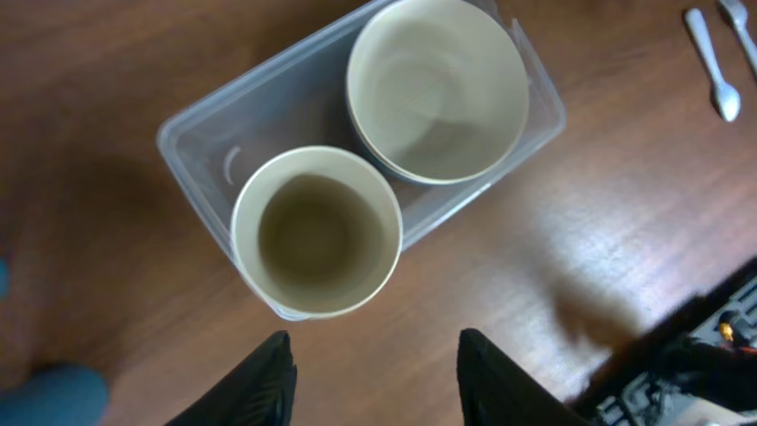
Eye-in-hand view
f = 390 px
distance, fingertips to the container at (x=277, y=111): 354 mm
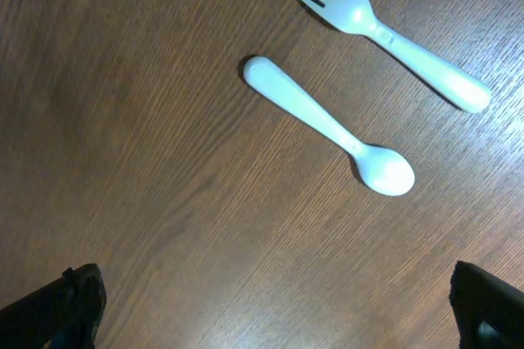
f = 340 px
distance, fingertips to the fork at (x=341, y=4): 186 mm
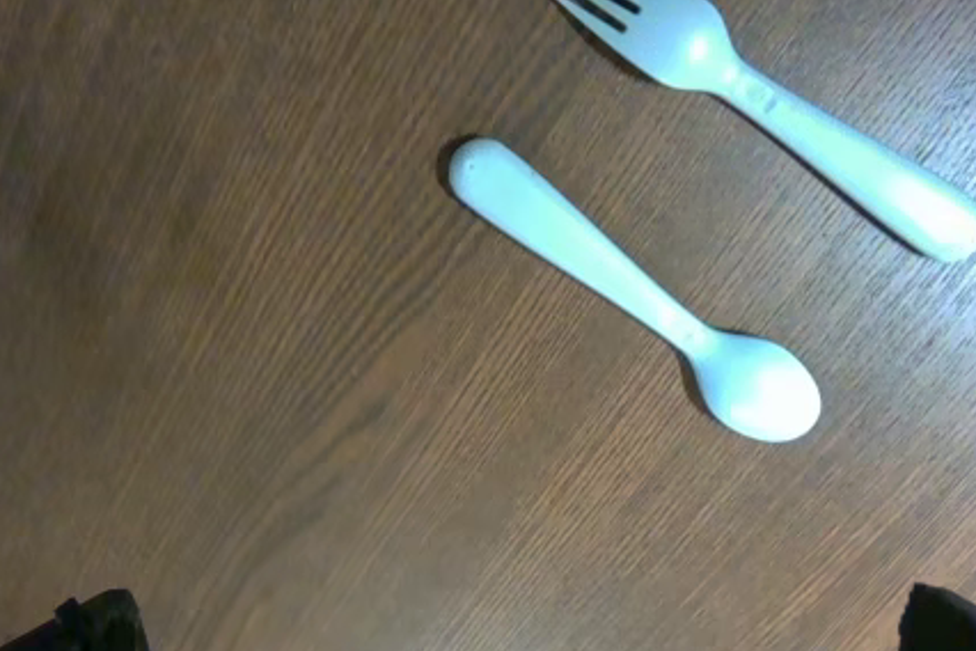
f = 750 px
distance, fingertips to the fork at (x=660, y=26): 186 mm
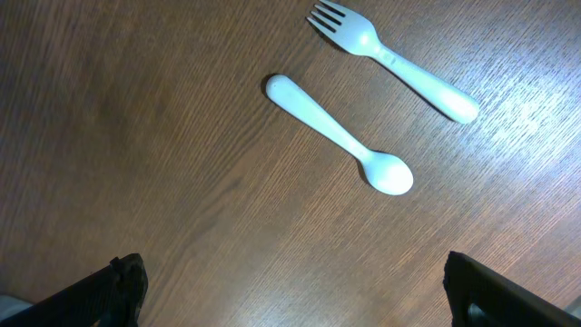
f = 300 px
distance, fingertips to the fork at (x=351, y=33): 186 mm
